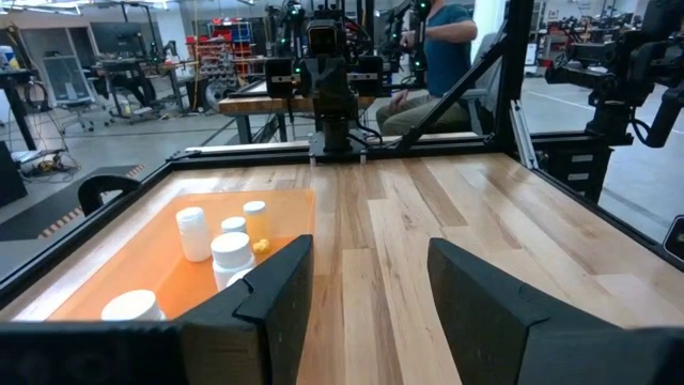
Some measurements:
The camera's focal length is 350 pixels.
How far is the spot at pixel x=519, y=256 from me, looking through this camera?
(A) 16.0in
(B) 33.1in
A
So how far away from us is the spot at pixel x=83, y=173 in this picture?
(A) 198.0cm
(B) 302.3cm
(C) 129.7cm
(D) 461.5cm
B
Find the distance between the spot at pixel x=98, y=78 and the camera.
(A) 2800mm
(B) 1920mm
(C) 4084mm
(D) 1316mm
C
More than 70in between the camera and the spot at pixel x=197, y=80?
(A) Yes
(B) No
A
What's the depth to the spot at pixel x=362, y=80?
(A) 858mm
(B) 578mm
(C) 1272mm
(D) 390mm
B
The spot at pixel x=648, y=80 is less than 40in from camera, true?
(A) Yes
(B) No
A
